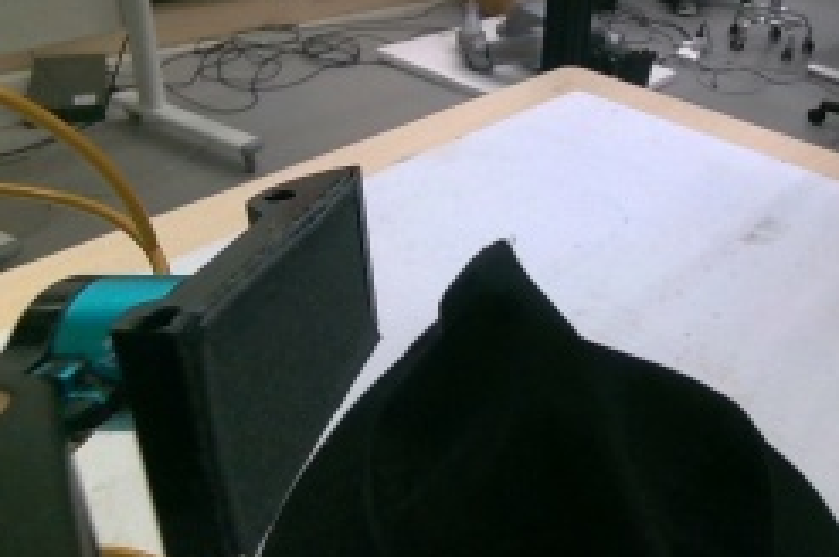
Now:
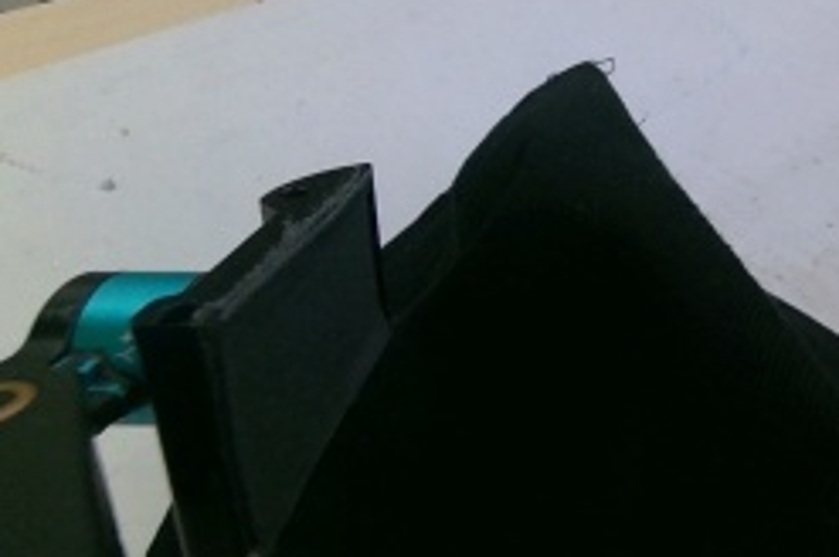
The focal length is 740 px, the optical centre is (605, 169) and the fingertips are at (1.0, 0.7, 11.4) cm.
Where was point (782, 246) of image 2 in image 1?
[654, 350]
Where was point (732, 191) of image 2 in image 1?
[618, 318]
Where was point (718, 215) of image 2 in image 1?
[608, 335]
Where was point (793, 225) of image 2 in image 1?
[661, 337]
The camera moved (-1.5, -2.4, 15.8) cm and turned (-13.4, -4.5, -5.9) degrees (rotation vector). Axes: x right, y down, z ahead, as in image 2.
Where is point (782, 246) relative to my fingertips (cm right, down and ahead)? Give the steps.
Same point in image 1: (654, 350)
Lens distortion: small
Corrected for the turn = (654, 350) rotated by (13.4, 4.5, 5.9) degrees = (701, 181)
Disparity in x = 701 - 782 = -81 px
Pixels from centre = 701 - 605 = 96 px
Depth = (focal length · move right - pixels from centre · move ahead) / disparity = (740 · (-1.5) - 96 · 15.8) / (-81) = (-1110 - 1516.8) / (-81) = -2626.8 / (-81) = 32.4 cm
Right of the camera = (x - centre x) · depth / focal length = (782 - 605) · 32.4 / 740 = 7.7 cm
Down from the camera = (y - centre y) · depth / focal length = (246 - 169) · 32.4 / 740 = 3.4 cm
From the fingertips = (right, down, depth) - fingertips = (7.7, 3.4, 32.4) - (1.0, 0.7, 11.4) = (6.7, 2.7, 21.0) cm
Between the fingers? no
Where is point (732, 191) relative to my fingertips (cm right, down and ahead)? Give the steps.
Same point in image 1: (618, 318)
Lens distortion: small
Corrected for the turn = (618, 318) rotated by (13.4, 4.5, 5.9) degrees = (669, 147)
Disparity in x = 669 - 732 = -63 px
Pixels from centre = 669 - 605 = 64 px
Depth = (focal length · move right - pixels from centre · move ahead) / disparity = (740 · (-1.5) - 64 · 15.8) / (-63) = (-1110 - 1011.2) / (-63) = -2121.2 / (-63) = 33.7 cm
Right of the camera = (x - centre x) · depth / focal length = (732 - 605) · 33.7 / 740 = 5.8 cm
Down from the camera = (y - centre y) · depth / focal length = (191 - 169) · 33.7 / 740 = 1.0 cm
From the fingertips = (right, down, depth) - fingertips = (5.8, 1.0, 33.7) - (1.0, 0.7, 11.4) = (4.8, 0.3, 22.3) cm
Between the fingers? no
